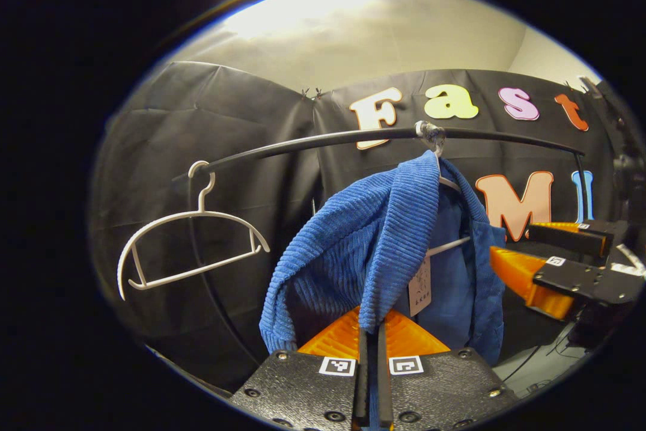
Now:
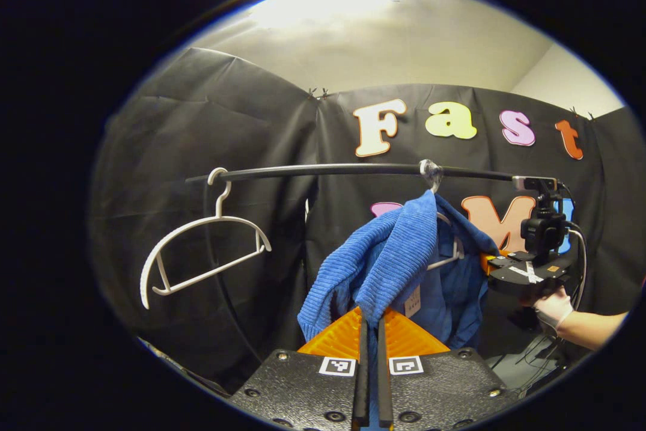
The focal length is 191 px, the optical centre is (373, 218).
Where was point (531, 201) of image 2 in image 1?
[549, 175]
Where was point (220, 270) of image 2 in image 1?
[206, 269]
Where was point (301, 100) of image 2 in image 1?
[295, 101]
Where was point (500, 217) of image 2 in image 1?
[519, 197]
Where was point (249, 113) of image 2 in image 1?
[242, 117]
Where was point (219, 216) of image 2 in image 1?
[201, 211]
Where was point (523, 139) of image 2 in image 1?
[527, 114]
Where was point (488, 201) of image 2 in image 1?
[503, 179]
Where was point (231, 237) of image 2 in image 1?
[233, 241]
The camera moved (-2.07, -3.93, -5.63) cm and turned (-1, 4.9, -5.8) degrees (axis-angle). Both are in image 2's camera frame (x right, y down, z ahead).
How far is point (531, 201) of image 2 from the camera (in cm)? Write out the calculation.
Same point in image 1: (549, 175)
Lens distortion: too large to triangulate
Depth ≈ 58.0 cm
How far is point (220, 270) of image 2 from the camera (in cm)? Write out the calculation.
Same point in image 1: (206, 269)
Lens distortion: too large to triangulate
Depth ≈ 23.0 cm
